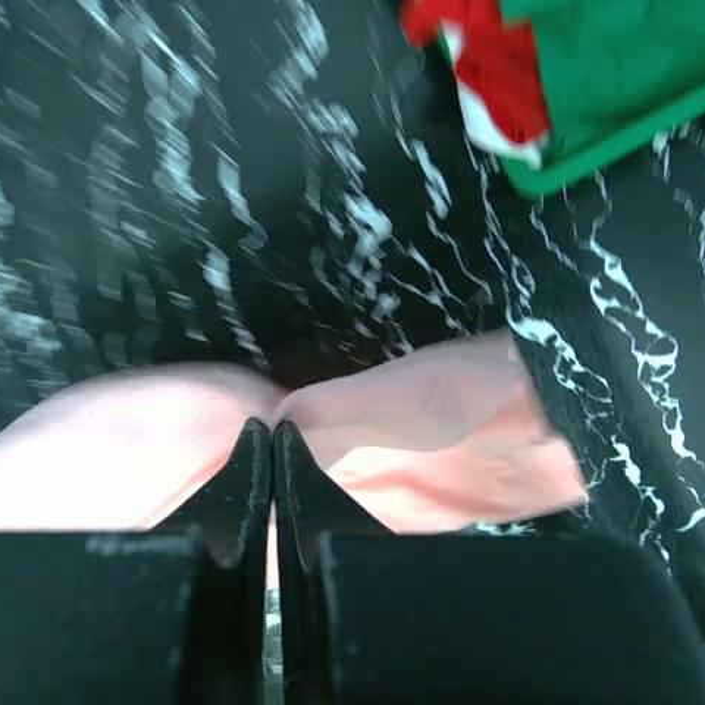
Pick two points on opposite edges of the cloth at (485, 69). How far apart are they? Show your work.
Real size ≈ 4.8 cm
Endpoints: (459, 86), (532, 40)
Size in pixels = √((532 - 459)² + (86 - 40)²) = 86 px
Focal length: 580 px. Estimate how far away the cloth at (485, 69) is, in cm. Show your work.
Depth = focal length · real size / size in pixels = 580 · 4.8 / 86 = 32.4 cm
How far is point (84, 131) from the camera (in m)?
0.49
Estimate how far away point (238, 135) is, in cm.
45.0
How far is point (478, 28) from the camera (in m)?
0.32
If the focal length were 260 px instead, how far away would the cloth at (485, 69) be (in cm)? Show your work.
Depth = focal length · real size / size in pixels = 260 · 4.8 / 86 = 14.5 cm
